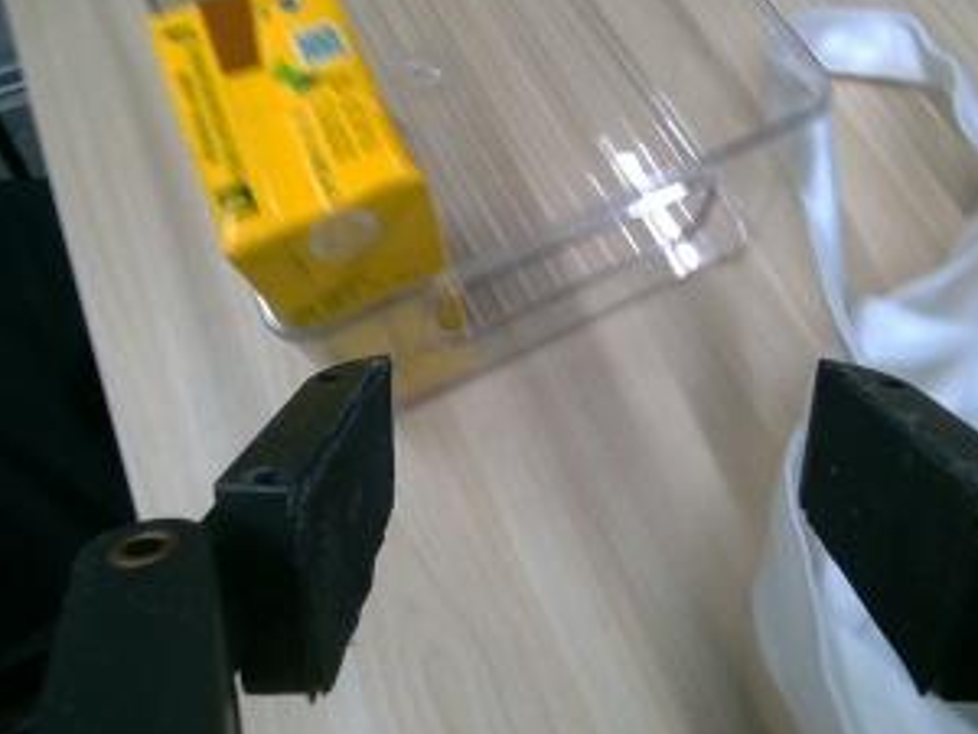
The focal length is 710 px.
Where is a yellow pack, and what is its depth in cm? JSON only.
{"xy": [314, 181], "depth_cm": 13.3}
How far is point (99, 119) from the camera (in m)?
0.284
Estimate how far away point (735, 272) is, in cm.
25.1
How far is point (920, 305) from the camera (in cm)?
21.2
